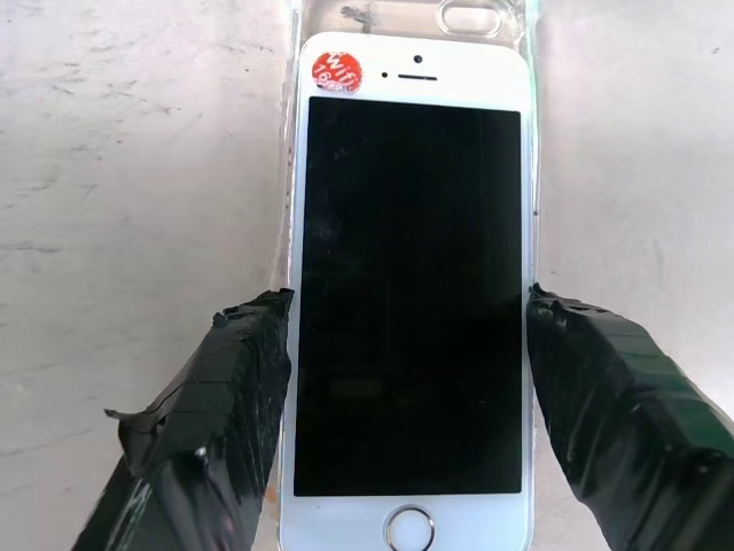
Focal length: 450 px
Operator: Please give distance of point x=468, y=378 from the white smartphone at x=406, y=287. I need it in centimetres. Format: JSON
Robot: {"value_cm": 2.3}
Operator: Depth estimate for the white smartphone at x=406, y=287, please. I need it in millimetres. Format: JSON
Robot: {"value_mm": 98}
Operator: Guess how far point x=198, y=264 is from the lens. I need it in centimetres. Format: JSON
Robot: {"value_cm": 10.7}
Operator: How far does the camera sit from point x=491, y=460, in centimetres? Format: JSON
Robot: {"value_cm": 9.6}
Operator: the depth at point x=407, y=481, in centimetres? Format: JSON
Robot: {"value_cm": 9.4}
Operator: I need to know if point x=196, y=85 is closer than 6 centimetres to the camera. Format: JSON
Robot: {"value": false}
